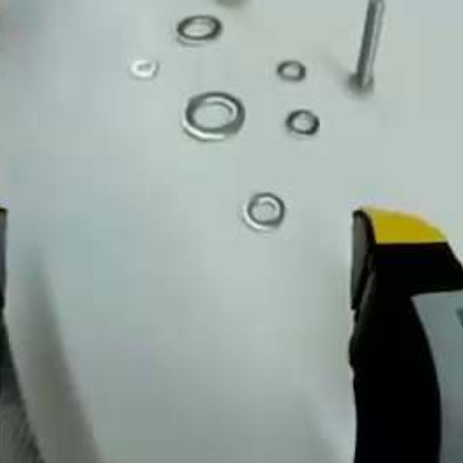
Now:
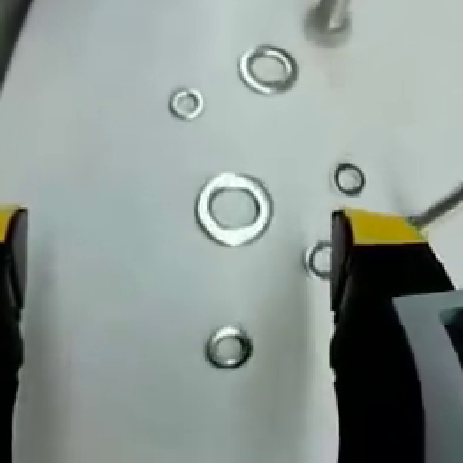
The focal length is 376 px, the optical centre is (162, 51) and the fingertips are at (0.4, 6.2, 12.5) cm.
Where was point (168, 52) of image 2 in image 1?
[116, 45]
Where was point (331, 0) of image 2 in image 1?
out of view
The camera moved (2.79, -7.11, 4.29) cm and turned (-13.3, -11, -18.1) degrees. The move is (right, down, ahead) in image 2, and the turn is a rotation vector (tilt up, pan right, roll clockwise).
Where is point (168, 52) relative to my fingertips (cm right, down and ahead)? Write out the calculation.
Same point in image 1: (116, 45)
Lens distortion: small
Without the rotation = (116, 45) rotated by (13.3, 11, 18.1) degrees = (206, -46)
Disparity in y = -46 - 52 = -98 px
Pixels from centre = -46 - 51 = -97 px
Depth = (focal length · move down - pixels from centre · move ahead) / disparity = (376 · (-7.11) - (-97) · 4.29) / (-98) = (-2673.36 - (-416.13)) / (-98) = -2257.23 / (-98) = 23.0 cm
Right of the camera = (x - centre x) · depth / focal length = (168 - 162) · 23.0 / 376 = 0.4 cm
Down from the camera = (y - centre y) · depth / focal length = (52 - 51) · 23.0 / 376 = 0.1 cm
Offset = (right, down, depth) - fingertips = (0.4, 0.1, 23.0) - (0.4, 6.2, 12.5) = (0.0, -6.1, 10.5) cm
Is that point where the fingertips would close? no
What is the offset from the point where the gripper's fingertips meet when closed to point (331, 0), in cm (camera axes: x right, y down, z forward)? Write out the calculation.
Same point in image 1: out of view, so can't triangulate
Estimated depth ≈ 21.0 cm
Right of the camera ≈ 10.2 cm
Down from the camera ≈ -3.1 cm
Offset = (right, down, depth) - fingertips = (10.2, -3.1, 21.0) - (0.4, 6.2, 12.5) = (9.8, -9.3, 8.5) cm
Is that point where the fingertips would close? no
